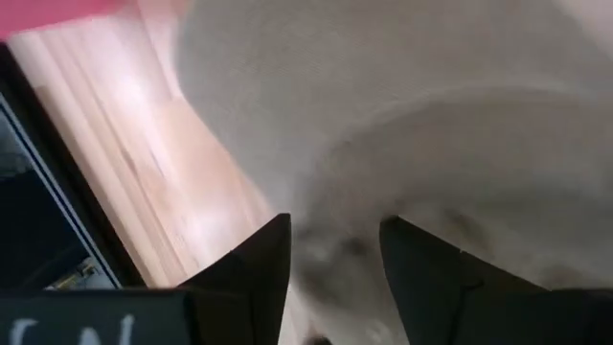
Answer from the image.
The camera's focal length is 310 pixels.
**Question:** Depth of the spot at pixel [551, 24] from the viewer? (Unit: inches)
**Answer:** Roughly 4.2 in

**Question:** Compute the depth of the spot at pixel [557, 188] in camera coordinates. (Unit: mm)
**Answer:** Roughly 131 mm

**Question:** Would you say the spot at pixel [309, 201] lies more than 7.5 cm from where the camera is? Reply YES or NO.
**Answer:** YES

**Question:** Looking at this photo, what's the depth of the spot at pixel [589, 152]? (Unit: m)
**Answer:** Roughly 0.121 m

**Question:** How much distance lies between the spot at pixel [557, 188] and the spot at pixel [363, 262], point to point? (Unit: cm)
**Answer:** Roughly 10.5 cm

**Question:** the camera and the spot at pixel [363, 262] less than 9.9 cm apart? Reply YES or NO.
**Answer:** NO

